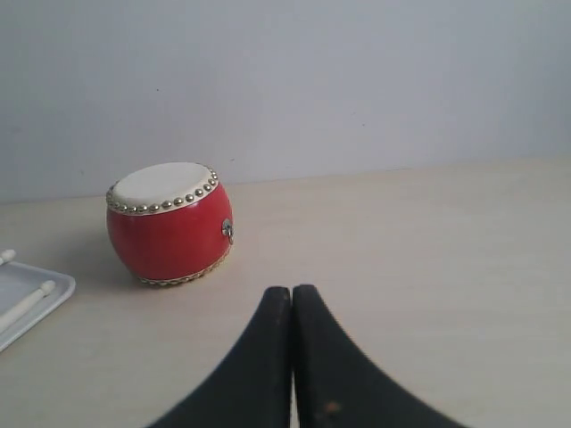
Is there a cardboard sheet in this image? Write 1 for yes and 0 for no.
0
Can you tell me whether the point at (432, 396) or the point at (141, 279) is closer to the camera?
point at (432, 396)
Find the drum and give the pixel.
(170, 224)
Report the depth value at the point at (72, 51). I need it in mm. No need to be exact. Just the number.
648
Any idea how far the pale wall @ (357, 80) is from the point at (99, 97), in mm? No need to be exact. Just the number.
393
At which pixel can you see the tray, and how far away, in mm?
(65, 289), 502mm
